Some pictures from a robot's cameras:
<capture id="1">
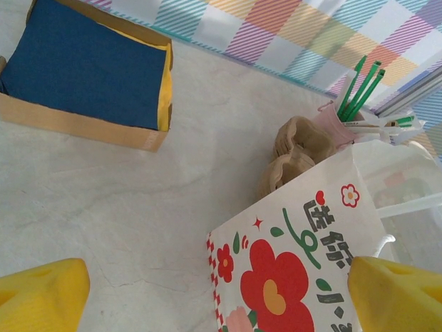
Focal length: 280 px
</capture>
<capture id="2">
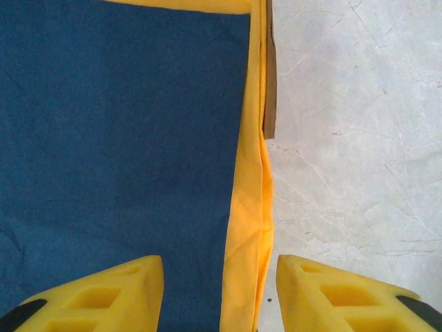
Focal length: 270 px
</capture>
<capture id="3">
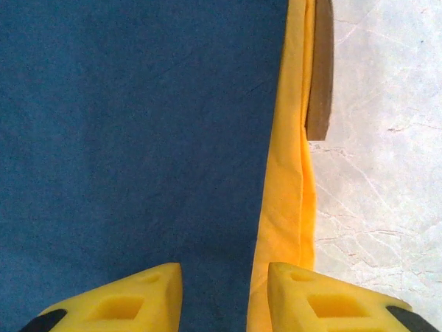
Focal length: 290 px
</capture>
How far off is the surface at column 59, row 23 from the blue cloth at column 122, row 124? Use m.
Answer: 0.048 m
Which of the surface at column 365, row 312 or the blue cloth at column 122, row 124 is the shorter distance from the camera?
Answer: The surface at column 365, row 312
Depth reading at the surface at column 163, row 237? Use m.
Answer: 0.128 m
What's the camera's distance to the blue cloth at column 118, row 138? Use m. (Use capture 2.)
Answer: 0.111 m
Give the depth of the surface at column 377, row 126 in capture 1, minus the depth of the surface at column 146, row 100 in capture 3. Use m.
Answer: 0.345 m
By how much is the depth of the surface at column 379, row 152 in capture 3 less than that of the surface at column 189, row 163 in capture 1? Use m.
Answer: 0.332 m
